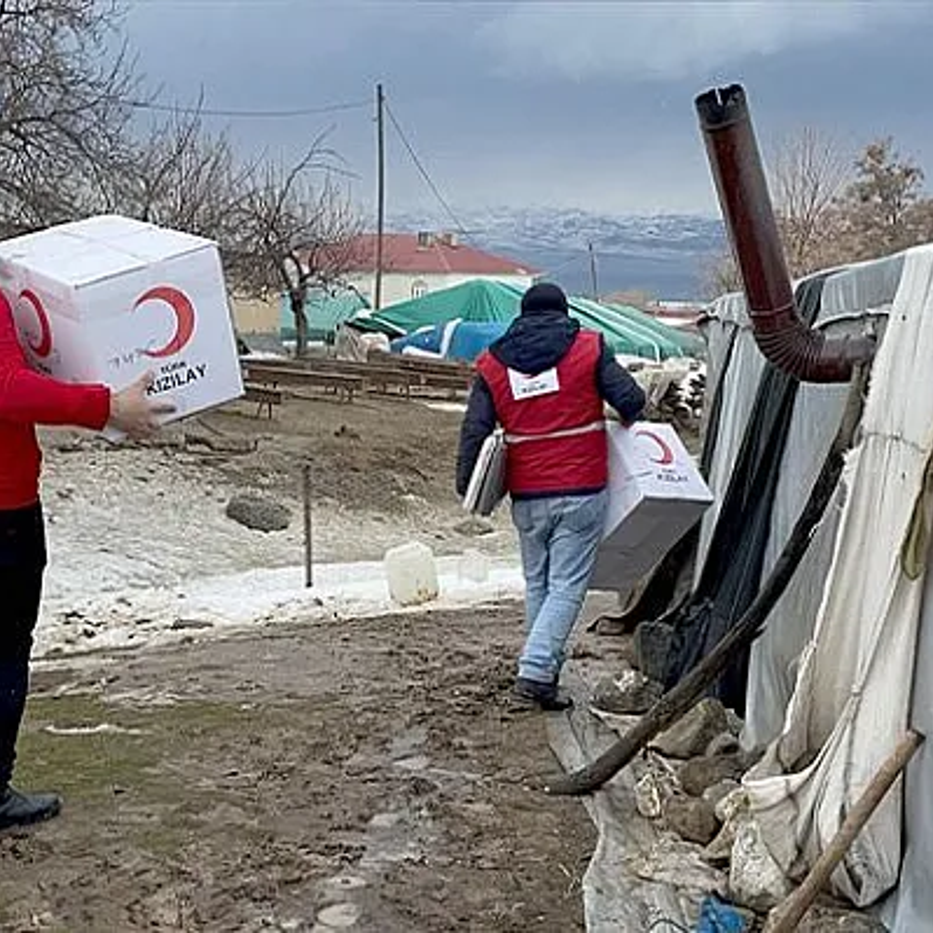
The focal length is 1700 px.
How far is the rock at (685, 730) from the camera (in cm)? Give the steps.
Opposite edges: (664, 756), (724, 707)
Physical size ≈ 28.9 cm
Apparent size = √((724 − 664)² + (756 − 707)²) = 77 px
Distance = focal length × physical size ÷ apparent size = 1700 × 28.9 ÷ 77 = 638.1 cm
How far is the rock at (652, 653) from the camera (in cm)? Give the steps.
Opposite edges: (658, 621), (658, 683)
Physical size ≈ 28.2 cm
Apparent size = 683 − 621 = 62 px
Distance = focal length × physical size ÷ apparent size = 1700 × 28.2 ÷ 62 = 773.2 cm
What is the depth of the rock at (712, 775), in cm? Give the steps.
Opposite edges: (678, 785), (741, 759)
Physical size ≈ 23.4 cm
Apparent size = √((741 − 678)² + (785 − 759)²) = 68 px
Distance = focal length × physical size ÷ apparent size = 1700 × 23.4 ÷ 68 = 585.0 cm
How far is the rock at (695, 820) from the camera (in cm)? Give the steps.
Opposite edges: (664, 823), (720, 823)
Physical size ≈ 17.8 cm
Apparent size = 720 − 664 = 56 px
Distance = focal length × physical size ÷ apparent size = 1700 × 17.8 ÷ 56 = 540.4 cm
